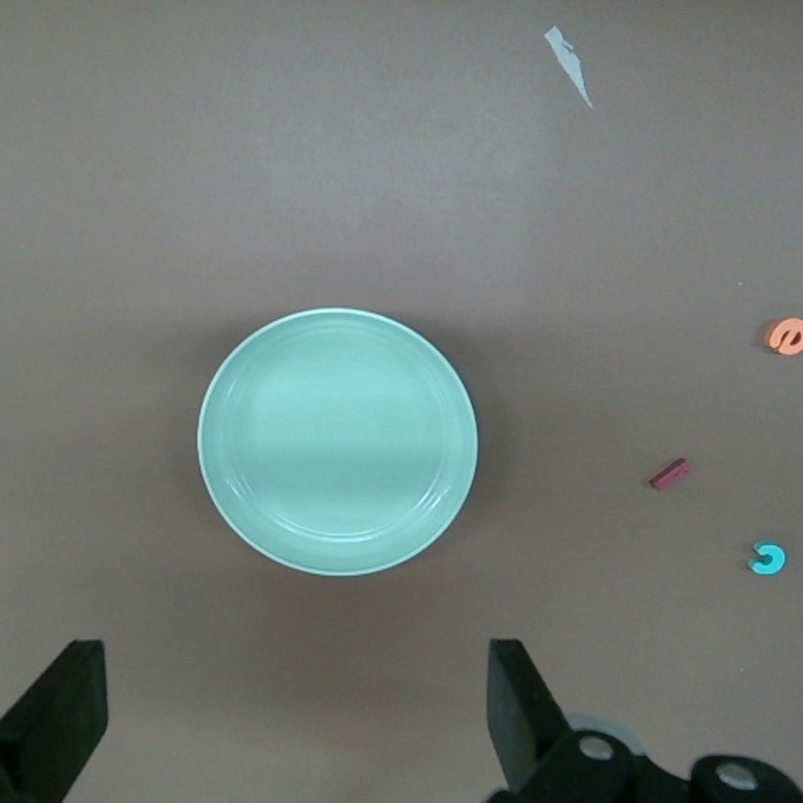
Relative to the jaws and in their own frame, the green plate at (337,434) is zero inches to the right, one inch up and twelve inches forward.
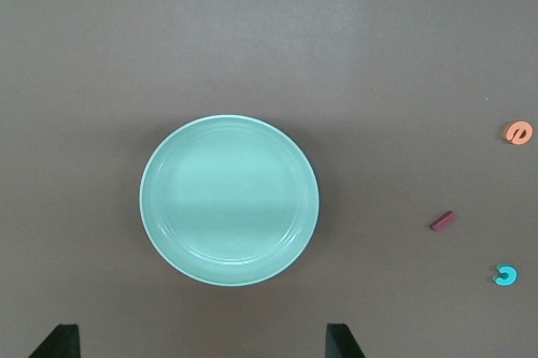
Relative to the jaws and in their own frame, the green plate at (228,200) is zero inches to the right, zero inches up and twelve inches forward.
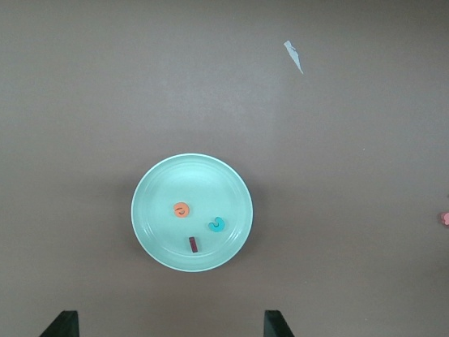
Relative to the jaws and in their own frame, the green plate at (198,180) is one inch to the right, two inches up and fourteen inches forward.
